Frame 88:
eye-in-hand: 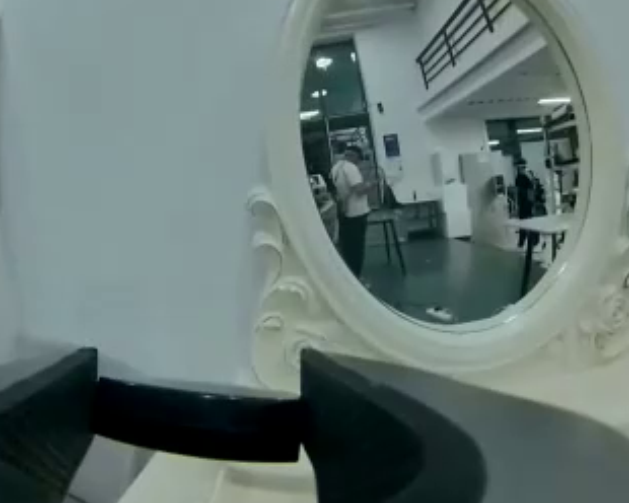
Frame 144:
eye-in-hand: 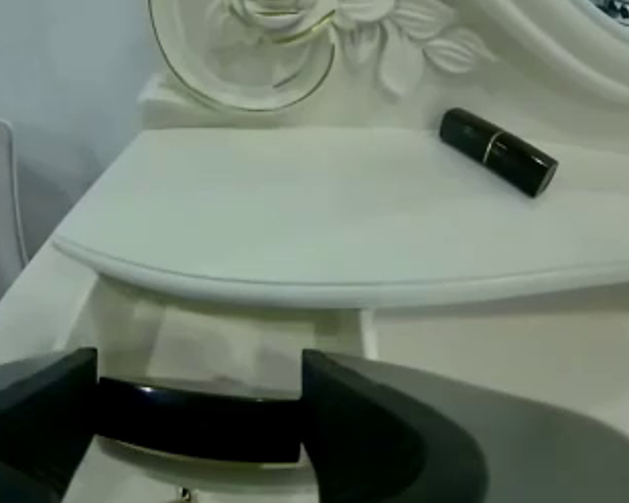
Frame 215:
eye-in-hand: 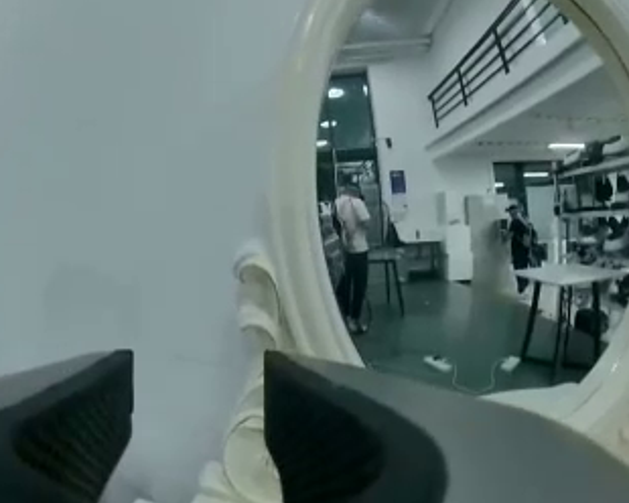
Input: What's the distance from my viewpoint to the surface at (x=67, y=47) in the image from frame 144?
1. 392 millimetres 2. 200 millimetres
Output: 2
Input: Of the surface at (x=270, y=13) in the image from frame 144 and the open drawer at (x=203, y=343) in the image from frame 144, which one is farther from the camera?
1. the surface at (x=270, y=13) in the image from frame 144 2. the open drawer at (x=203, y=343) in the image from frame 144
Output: 2
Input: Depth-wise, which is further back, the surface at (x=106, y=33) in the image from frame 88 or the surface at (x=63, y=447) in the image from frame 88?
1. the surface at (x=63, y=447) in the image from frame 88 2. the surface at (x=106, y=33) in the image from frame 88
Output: 2
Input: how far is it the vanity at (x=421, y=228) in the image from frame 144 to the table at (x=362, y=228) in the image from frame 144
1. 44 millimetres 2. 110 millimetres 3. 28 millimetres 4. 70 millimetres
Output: 3
